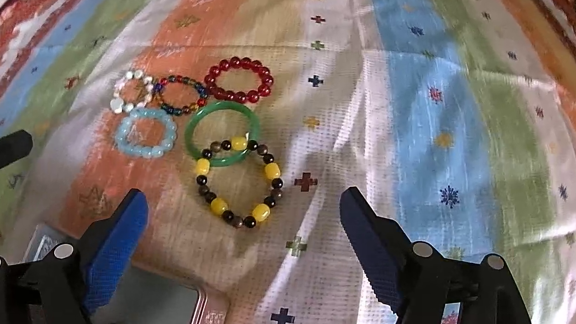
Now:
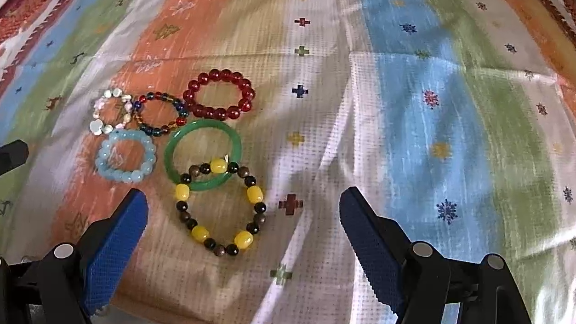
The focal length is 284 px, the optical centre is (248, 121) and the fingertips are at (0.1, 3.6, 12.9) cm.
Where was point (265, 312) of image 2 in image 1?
[281, 281]
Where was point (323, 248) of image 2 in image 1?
[336, 223]
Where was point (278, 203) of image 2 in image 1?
[294, 180]
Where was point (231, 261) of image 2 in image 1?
[248, 233]
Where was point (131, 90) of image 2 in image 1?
[152, 73]
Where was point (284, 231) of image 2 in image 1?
[299, 206]
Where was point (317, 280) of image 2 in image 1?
[330, 251]
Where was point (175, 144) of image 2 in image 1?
[195, 124]
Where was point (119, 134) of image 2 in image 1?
[140, 112]
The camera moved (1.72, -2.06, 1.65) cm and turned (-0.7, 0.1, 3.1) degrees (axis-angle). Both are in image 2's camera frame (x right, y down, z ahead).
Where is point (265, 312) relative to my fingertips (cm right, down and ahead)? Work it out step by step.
Same point in image 1: (281, 281)
Lens distortion: too large to triangulate
Depth: about 16.7 cm
Right of the camera: about 1.2 cm
Down from the camera: about 13.5 cm
From the fingertips = (right, down, depth) - fingertips = (1.2, 13.5, 16.7) - (0.1, 3.6, 12.9) = (1.1, 9.9, 3.8) cm
Would the fingertips close on that exact spot? no
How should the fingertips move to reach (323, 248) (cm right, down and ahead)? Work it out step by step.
Same point in image 1: (336, 223)
Lens distortion: too large to triangulate
Depth: about 19.1 cm
Right of the camera: about 5.6 cm
Down from the camera: about 9.5 cm
From the fingertips = (right, down, depth) - fingertips = (5.6, 9.5, 19.1) - (0.1, 3.6, 12.9) = (5.5, 5.9, 6.2) cm
Would the fingertips close on that exact spot? no
